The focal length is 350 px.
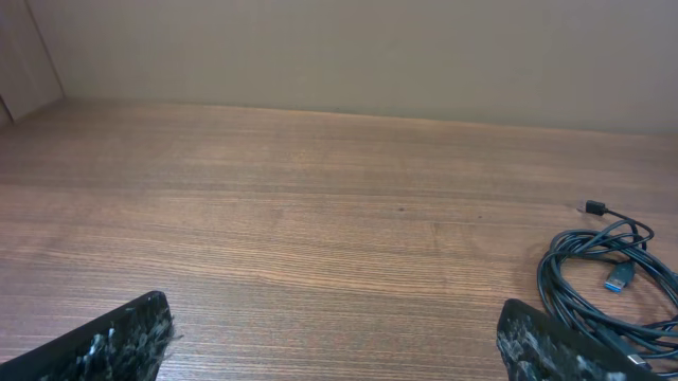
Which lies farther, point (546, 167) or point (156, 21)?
point (156, 21)

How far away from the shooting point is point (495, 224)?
369mm

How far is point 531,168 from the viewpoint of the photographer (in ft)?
1.54

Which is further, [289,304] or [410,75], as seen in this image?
[410,75]

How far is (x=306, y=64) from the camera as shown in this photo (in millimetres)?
568

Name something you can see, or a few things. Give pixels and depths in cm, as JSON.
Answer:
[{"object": "blue-tipped plug", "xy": [617, 280], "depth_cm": 30.2}]

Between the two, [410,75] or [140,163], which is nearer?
[140,163]

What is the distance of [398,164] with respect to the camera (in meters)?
0.46

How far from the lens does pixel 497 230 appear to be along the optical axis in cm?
36.3

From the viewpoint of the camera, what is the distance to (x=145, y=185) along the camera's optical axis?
0.40 m

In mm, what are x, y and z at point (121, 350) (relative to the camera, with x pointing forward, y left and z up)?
(74, 48, -35)

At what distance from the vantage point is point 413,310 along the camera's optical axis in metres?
0.28

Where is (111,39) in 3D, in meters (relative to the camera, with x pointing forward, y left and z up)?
(0.566, 0.379, 0.253)

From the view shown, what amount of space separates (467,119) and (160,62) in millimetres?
540

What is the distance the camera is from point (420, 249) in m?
0.34

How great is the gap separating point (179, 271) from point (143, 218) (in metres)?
0.09

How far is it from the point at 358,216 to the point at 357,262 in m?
0.07

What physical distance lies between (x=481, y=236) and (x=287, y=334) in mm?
217
